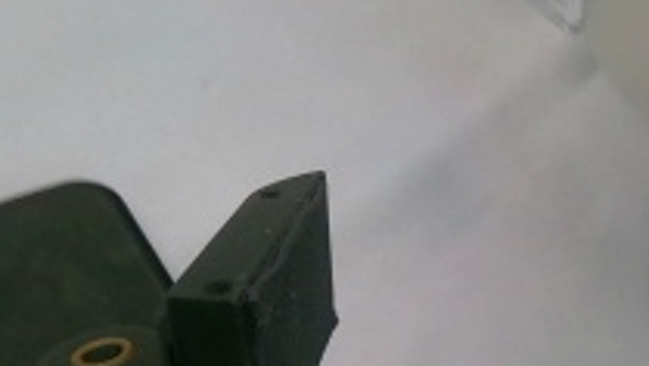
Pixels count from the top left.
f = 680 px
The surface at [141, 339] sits 8cm from the camera.
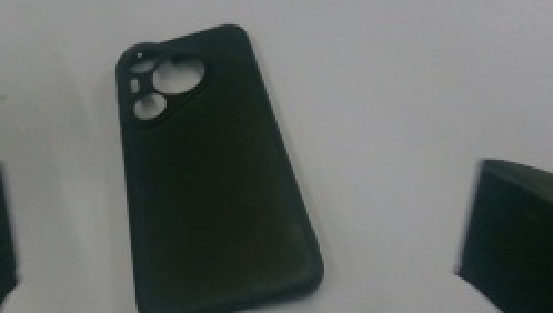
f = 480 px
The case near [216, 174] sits 22cm from the camera.
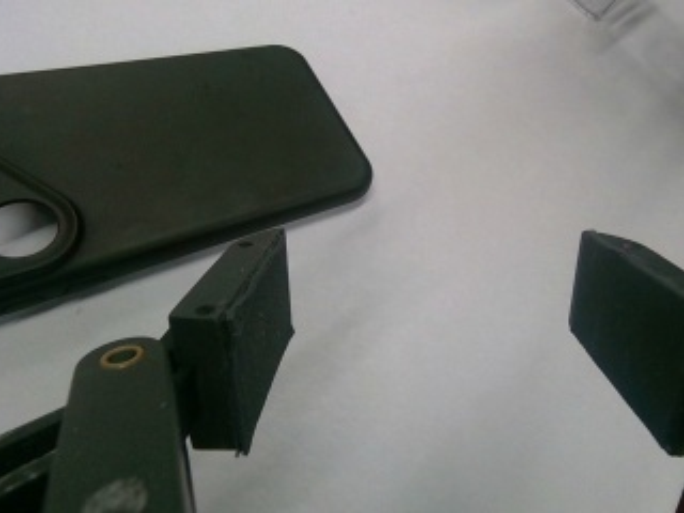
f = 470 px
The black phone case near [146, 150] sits 16cm from the camera.
